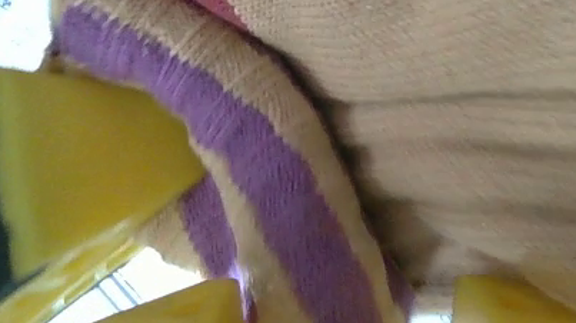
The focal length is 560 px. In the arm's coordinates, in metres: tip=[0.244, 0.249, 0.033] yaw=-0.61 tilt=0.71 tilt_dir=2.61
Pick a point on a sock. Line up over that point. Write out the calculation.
Sock: at (272, 219)
Where the gripper would land: (348, 303)
Error right in the image ≈ -0.012 m
Error up in the image ≈ 0.016 m
Image right, in the arm's axes = (cos(yaw), sin(yaw)) = (cos(-0.61), sin(-0.61)) = (0.820, -0.573)
Image up, in the arm's axes = (-sin(yaw), cos(yaw)) = (0.573, 0.820)
Move = error right · image right + error up · image up = -0.012 · (0.820, -0.573) + 0.016 · (0.573, 0.820) = (-0.001, 0.020) m
Goal = tip + move = (0.244, 0.249) + (-0.001, 0.020) = (0.243, 0.269) m
Distance to move = √((-0.001)² + 0.020²) = 0.02002 m
Lined up before the move (within 0.02 m)? 0.02002 ≥ 0.02, so no
